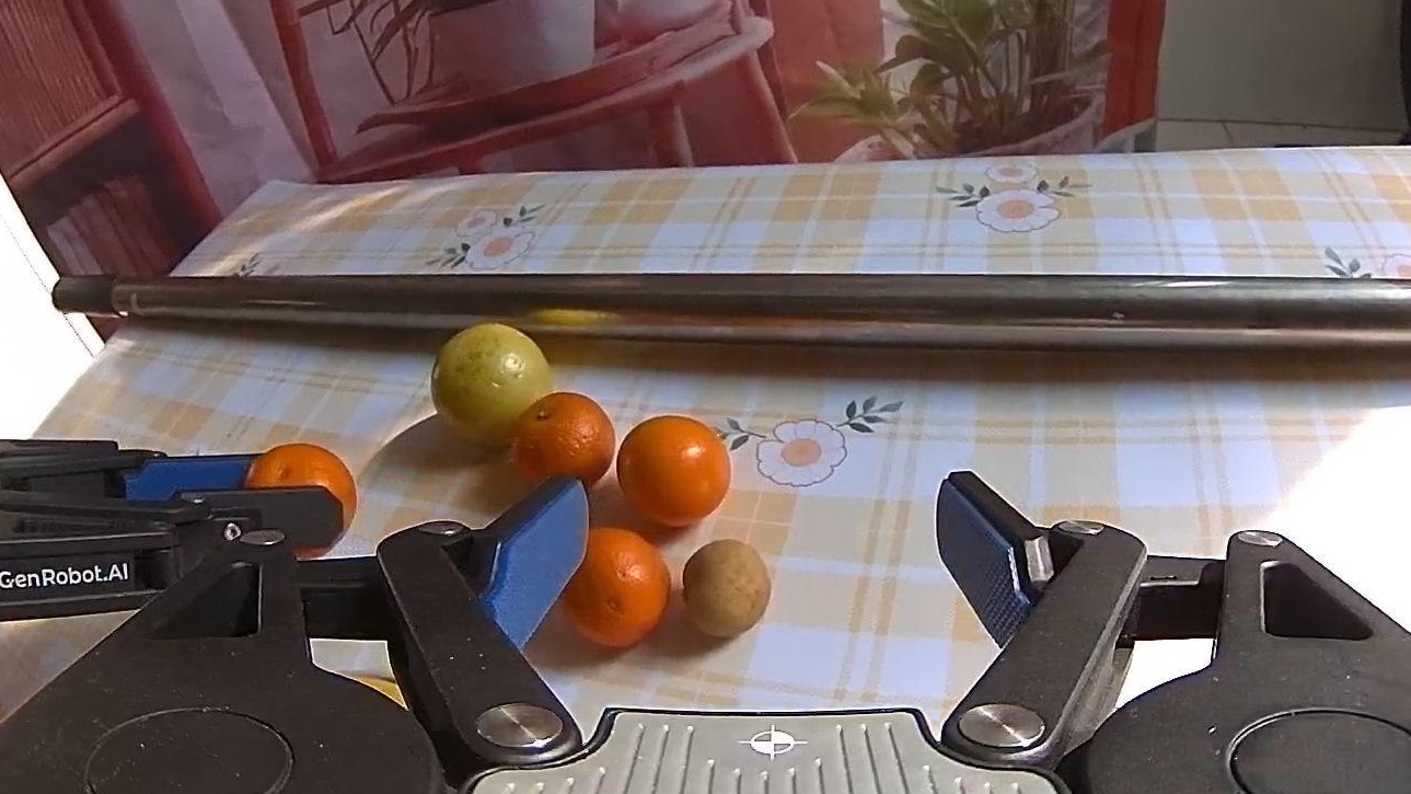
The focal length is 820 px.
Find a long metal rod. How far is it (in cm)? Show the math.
Location: (992, 312)
Opposite edges: (864, 345), (865, 274)
Size in the image = sqrt((865 - 864)^2 + (345 - 274)^2) = 71 px
Actual size ≈ 2.6 cm
Distance = focal length * actual size / size in the image = 820 * 2.6 / 71 = 30.0 cm
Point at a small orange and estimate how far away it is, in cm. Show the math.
Location: (675, 470)
Opposite edges: (617, 470), (730, 470)
Size in the image = 730 - 617 = 113 px
Actual size ≈ 3.6 cm
Distance = focal length * actual size / size in the image = 820 * 3.6 / 113 = 26.1 cm
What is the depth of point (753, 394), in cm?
30.8
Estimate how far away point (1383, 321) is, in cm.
23.8
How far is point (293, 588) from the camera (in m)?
0.072
